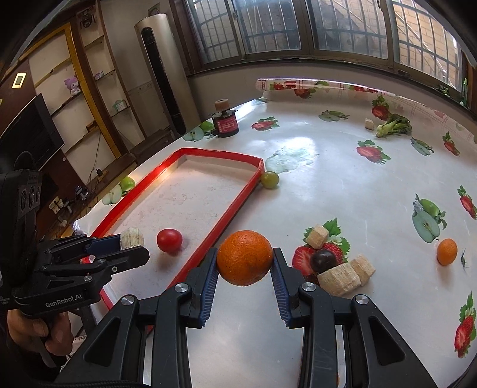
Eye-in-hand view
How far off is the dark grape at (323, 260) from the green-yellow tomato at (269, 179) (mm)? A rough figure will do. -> Roughly 142 mm in a straight line.
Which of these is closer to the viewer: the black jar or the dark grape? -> Closer: the dark grape
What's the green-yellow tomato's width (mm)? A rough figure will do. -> Something like 28 mm.
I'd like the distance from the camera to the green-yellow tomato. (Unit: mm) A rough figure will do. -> 263 mm or so.
